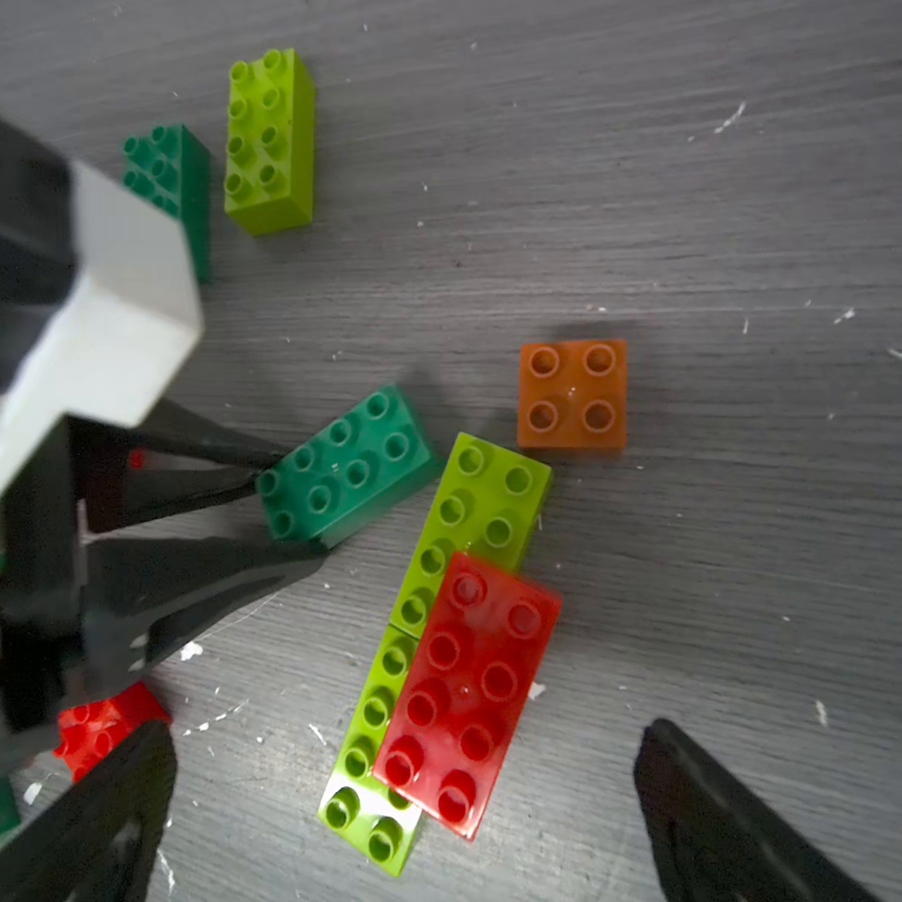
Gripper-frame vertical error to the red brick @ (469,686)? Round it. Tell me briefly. Move 2 cm down.
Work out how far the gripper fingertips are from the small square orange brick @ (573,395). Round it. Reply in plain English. Straight-line range from the fingertips to the small square orange brick @ (573,395): 10 cm.
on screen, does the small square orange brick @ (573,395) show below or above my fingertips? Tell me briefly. In the frame, the small square orange brick @ (573,395) is above the fingertips.
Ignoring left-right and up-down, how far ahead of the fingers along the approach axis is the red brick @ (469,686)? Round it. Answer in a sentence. Ignoring sideways offset, the red brick @ (469,686) is ahead of the fingertips along the gripper's pointing direction by 3 cm.
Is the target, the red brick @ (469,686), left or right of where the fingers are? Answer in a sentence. Aligning the TCP with the red brick @ (469,686) requires a shift to the right.
